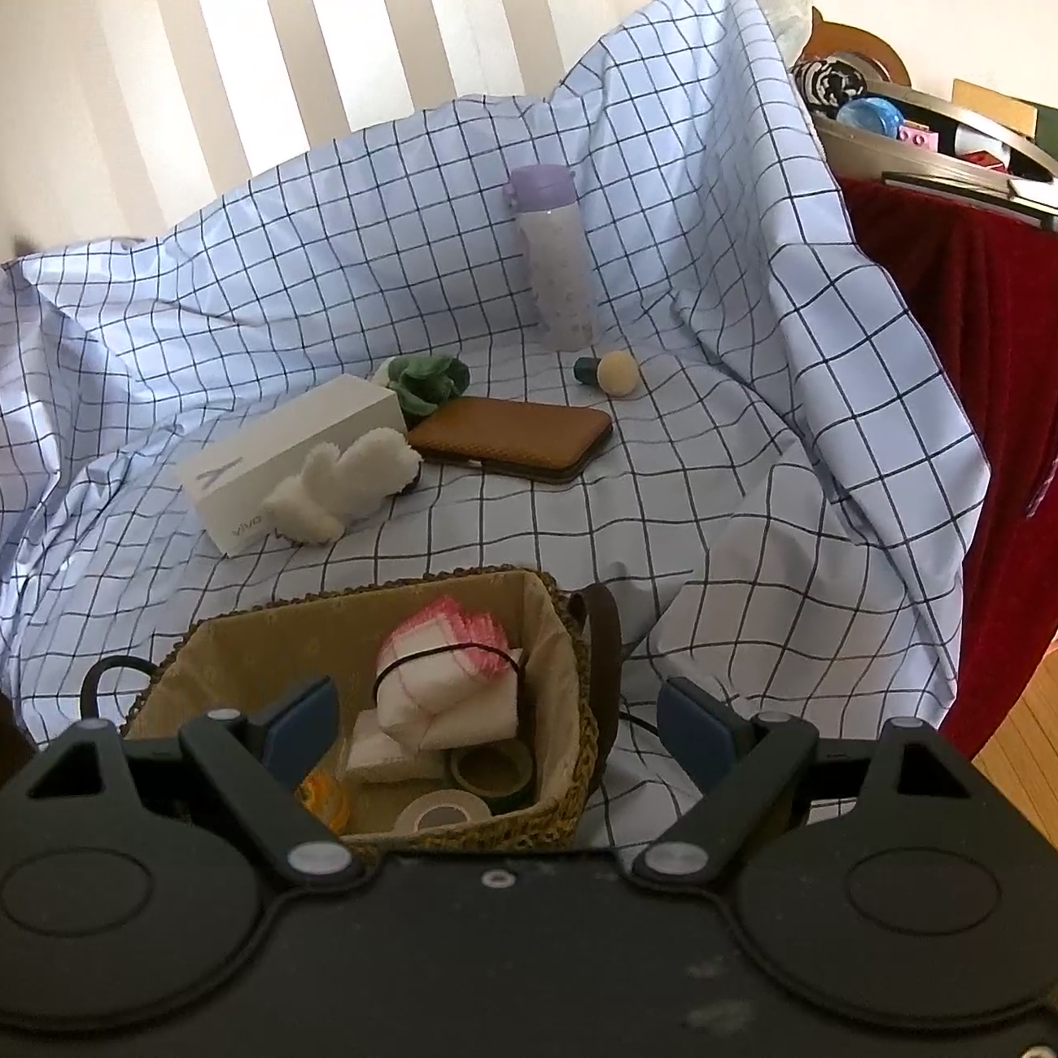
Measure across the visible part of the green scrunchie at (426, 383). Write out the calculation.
Real size ~ 5.1 cm
Edge pixels: (412, 354), (443, 404)
Size in the image = sqrt((443 - 412)**2 + (404 - 354)**2) = 59 px
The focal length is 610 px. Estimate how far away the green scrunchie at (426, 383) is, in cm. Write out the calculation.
Depth = focal length * real size / size in the image = 610 * 5.1 / 59 = 52.7 cm
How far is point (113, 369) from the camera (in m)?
0.61
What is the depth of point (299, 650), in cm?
35.6
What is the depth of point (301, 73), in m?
0.52
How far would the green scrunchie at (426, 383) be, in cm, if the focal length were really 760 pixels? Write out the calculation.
Depth = focal length * real size / size in the image = 760 * 5.1 / 59 = 65.7 cm
